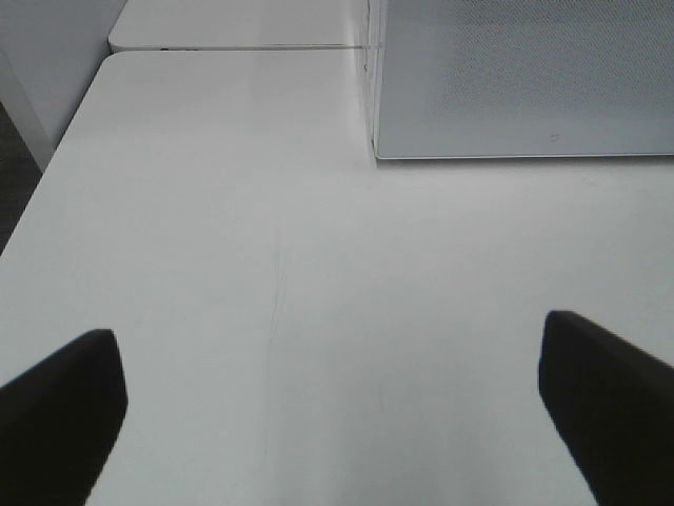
depth of the surface at (35, 338)
In centimetres, please.
about 42.2cm

From the camera's point of view, which is nearer: the surface at (606, 388) or the surface at (83, 209)?
the surface at (606, 388)

Which of these is closer to the viewer: the surface at (92, 129) or the surface at (499, 138)?
the surface at (499, 138)

